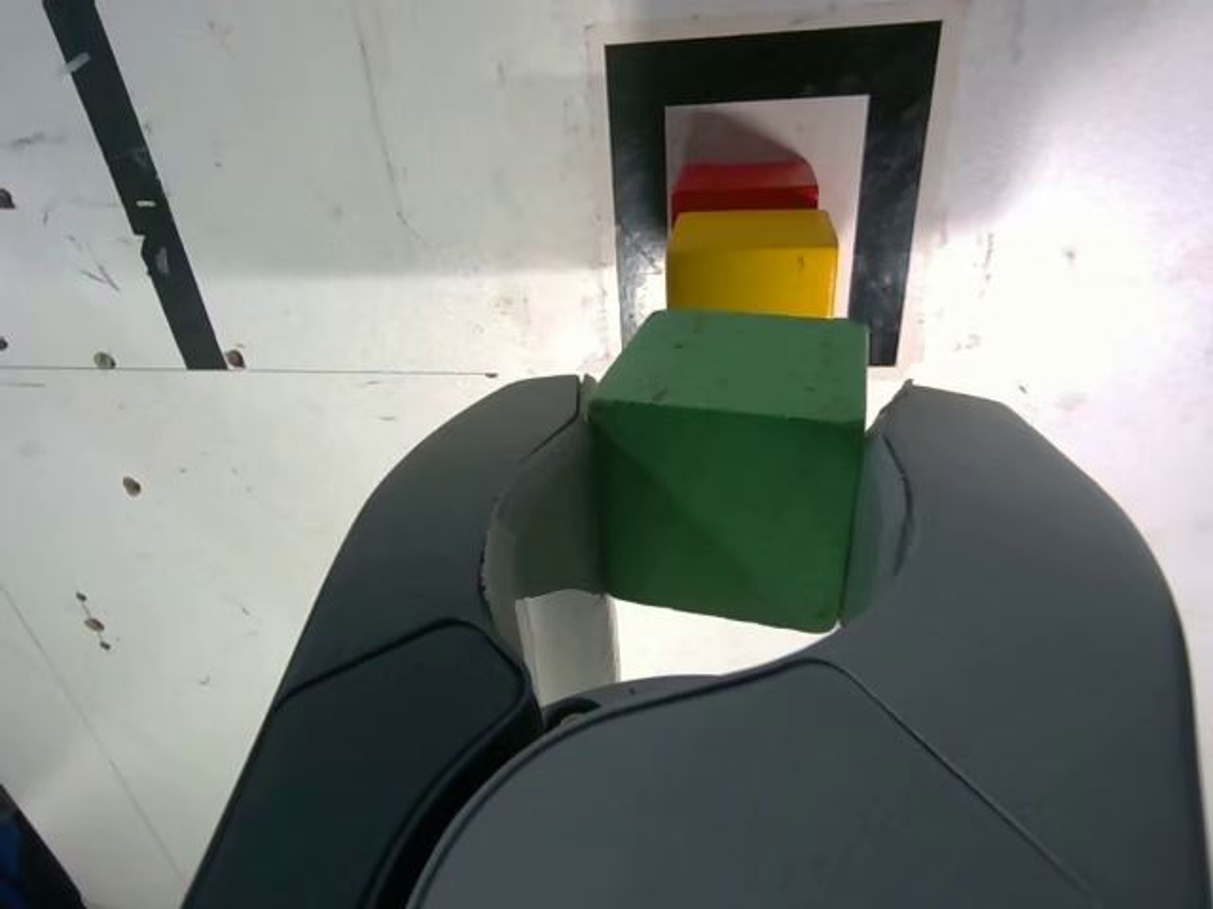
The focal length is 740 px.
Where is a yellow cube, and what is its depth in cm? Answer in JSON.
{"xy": [768, 264], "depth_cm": 17.1}
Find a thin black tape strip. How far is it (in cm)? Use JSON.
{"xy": [186, 317], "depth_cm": 30.3}
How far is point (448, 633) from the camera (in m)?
0.07
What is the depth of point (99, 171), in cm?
27.7
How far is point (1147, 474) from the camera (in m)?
0.27
